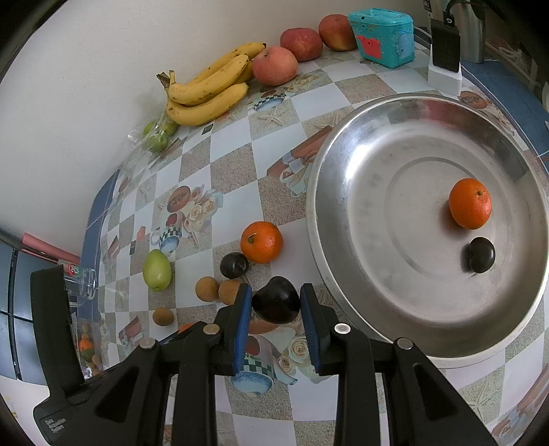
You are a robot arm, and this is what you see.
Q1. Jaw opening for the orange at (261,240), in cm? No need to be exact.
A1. 4 cm.

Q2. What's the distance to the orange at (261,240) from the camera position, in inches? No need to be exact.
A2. 7 in.

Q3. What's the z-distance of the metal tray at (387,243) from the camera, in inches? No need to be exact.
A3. 6 in.

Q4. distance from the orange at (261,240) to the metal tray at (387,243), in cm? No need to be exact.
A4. 10 cm.

